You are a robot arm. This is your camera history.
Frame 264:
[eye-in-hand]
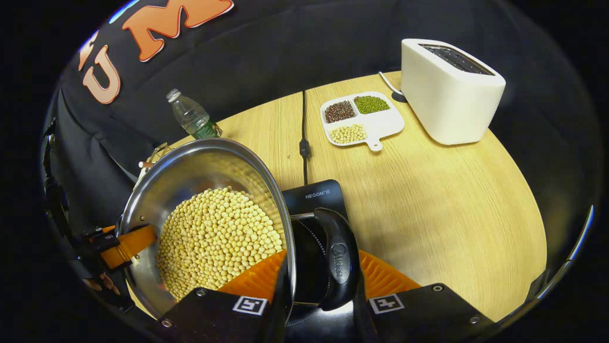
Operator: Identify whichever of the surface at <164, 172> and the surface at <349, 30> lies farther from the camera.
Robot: the surface at <349, 30>
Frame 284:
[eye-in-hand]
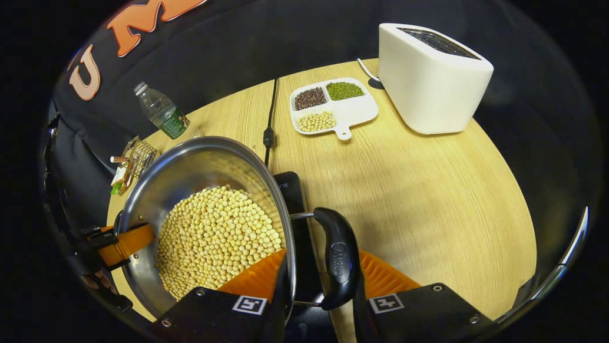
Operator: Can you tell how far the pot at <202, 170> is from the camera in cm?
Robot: 22.0 cm
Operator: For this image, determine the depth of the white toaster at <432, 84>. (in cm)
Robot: 16.1 cm
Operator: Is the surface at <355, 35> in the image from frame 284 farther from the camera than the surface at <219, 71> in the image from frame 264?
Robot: no
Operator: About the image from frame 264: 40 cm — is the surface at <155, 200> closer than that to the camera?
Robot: yes
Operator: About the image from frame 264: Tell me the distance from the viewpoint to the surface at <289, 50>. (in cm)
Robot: 40.0 cm
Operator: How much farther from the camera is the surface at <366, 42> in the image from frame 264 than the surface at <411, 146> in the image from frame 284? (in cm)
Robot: 13.5 cm
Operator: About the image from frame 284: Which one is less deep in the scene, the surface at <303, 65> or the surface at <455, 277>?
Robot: the surface at <455, 277>
